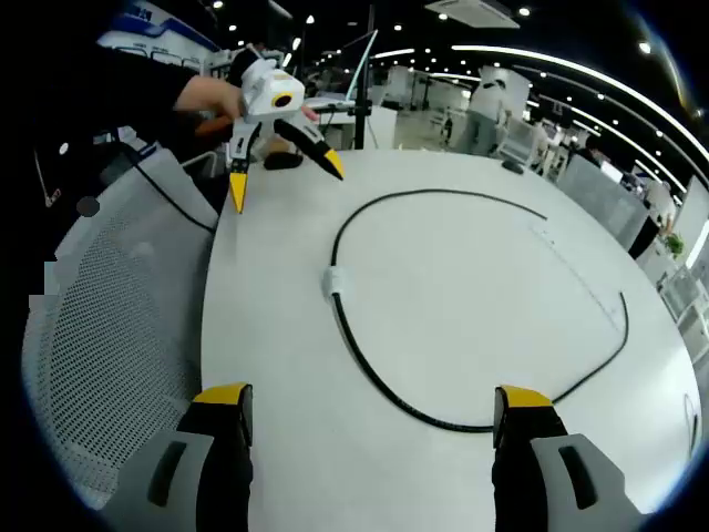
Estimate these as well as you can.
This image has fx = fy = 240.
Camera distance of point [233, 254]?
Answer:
0.329 metres.
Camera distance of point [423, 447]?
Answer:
0.152 metres.
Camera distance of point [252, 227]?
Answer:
0.389 metres.
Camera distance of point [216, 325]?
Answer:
0.231 metres.
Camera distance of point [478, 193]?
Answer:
0.578 metres.
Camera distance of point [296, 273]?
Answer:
0.304 metres.
